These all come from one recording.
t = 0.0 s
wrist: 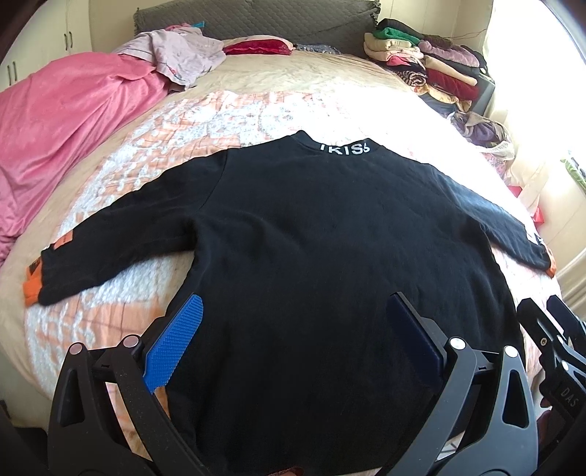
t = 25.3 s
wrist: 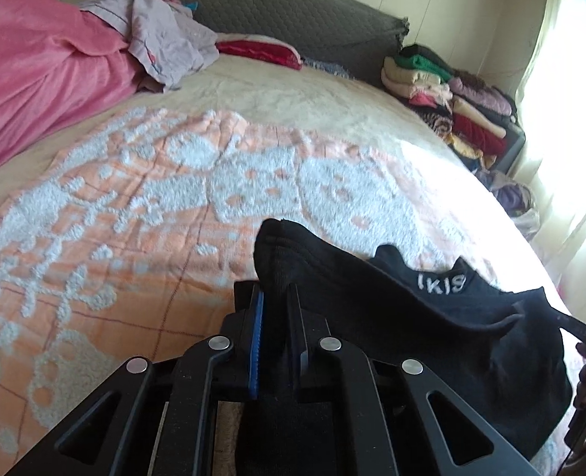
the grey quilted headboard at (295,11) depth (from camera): 128 cm.
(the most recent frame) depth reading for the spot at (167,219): 22 cm.
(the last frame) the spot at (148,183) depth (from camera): 25 cm.
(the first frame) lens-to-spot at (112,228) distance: 23 cm.
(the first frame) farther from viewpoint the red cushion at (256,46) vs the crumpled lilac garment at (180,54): The red cushion.
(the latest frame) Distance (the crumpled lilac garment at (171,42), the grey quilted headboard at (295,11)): 126 cm.
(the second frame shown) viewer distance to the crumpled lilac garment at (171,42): 53 cm.
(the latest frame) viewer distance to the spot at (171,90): 49 cm.
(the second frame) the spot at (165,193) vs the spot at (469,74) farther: The spot at (469,74).
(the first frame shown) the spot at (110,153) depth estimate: 36 cm.
